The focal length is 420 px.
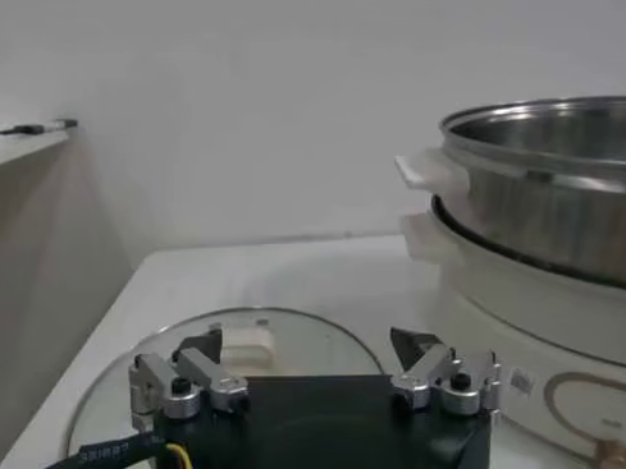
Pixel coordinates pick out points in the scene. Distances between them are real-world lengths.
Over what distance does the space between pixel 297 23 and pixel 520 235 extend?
0.443m

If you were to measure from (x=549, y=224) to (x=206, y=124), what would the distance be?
1.640 feet

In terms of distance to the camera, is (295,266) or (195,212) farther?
(195,212)

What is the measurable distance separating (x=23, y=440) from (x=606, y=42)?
83.7cm

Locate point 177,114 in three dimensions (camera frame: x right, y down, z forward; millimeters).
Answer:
(-204, -180, 619)

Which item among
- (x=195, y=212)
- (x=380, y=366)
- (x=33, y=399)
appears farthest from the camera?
(x=33, y=399)

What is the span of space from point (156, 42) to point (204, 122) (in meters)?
0.125

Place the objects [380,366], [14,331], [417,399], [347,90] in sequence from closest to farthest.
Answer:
[417,399] → [380,366] → [347,90] → [14,331]

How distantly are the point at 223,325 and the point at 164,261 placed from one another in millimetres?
226

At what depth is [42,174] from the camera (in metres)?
0.645

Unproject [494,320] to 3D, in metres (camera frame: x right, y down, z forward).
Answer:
(0.136, 0.065, 0.324)

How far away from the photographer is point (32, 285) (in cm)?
71.9

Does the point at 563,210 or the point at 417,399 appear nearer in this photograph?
the point at 417,399

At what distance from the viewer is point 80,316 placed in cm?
74.9

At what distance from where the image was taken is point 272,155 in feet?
2.137

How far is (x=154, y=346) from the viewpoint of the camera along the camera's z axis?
1.501 feet

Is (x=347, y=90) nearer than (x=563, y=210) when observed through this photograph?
No

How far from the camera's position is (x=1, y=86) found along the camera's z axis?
0.591 meters

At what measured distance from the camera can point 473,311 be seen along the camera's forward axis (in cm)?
34.0

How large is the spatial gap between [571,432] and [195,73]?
59.1 cm

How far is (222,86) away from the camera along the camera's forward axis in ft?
1.989

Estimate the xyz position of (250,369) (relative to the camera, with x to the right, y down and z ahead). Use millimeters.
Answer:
(-56, 120, 367)

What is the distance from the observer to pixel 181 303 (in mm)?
540
